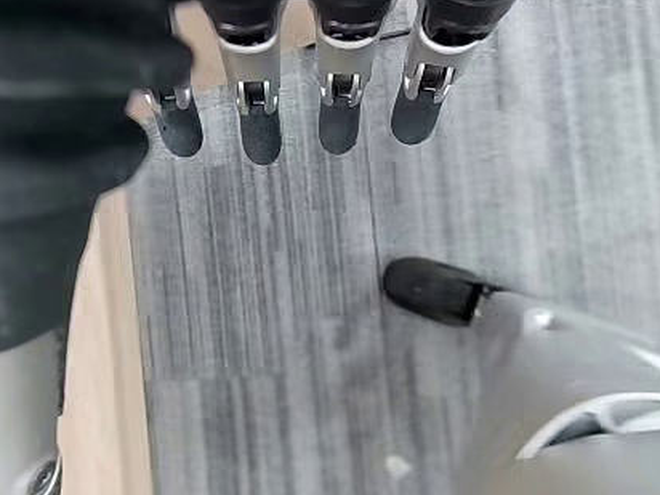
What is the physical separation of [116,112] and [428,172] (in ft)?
1.948

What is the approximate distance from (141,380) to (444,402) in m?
0.389

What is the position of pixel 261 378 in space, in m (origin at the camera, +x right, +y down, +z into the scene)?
(-0.087, 0.170, 0.641)

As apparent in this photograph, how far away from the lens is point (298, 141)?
25.70 inches

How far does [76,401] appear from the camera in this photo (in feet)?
2.007

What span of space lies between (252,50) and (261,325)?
0.543 metres

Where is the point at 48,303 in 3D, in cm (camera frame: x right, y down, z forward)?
(-3.3, 0.7, 5.5)

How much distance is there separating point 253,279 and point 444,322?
0.776ft

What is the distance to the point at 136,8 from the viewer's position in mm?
50

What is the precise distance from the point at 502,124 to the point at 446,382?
0.302 m

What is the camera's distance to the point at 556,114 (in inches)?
24.18

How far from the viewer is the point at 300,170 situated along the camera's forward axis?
2.133 ft

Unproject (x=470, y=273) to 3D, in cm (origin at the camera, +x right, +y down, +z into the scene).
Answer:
(15.7, 3.0, 61.1)

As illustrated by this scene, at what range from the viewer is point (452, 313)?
60.0 cm

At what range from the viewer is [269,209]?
0.653m

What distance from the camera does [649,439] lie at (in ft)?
0.678

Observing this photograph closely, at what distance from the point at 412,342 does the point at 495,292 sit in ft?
0.350

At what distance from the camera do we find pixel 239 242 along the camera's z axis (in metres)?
0.657
